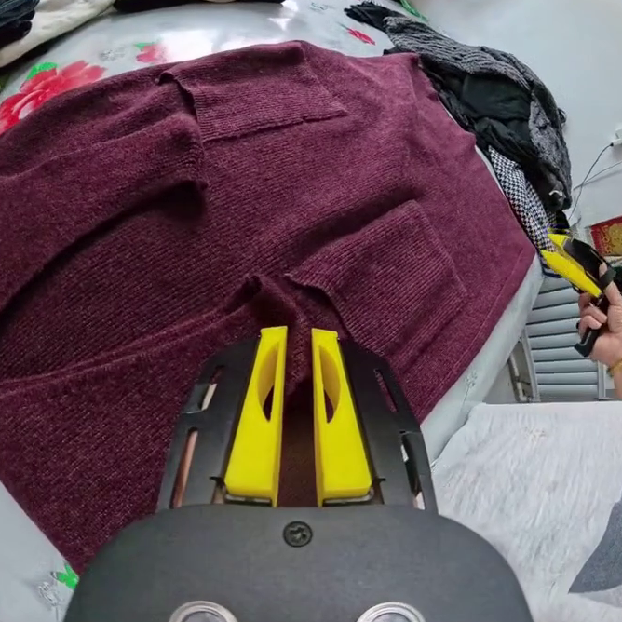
- For the spot at pixel column 498, row 235 and the spot at pixel column 112, row 472, which is farther from the camera?
= spot at pixel column 498, row 235
- farther from camera: the spot at pixel column 478, row 277 or the spot at pixel column 467, row 329?
= spot at pixel column 478, row 277
- What is the distance between the camera and the spot at pixel column 171, row 409 (cm)? Leave out the unit.
= 14.0
- From this vantage point, how far off is the spot at pixel column 300, row 474 (cm)? Leave out the unit.
= 16.6
- camera to the spot at pixel column 295, row 138 distance pls
Answer in cm. Leave out the unit.
= 22.9
- Can you estimate how far the spot at pixel column 467, row 329 is from the spot at pixel column 498, row 235 (cm)? Leave out the unit.
= 23.4
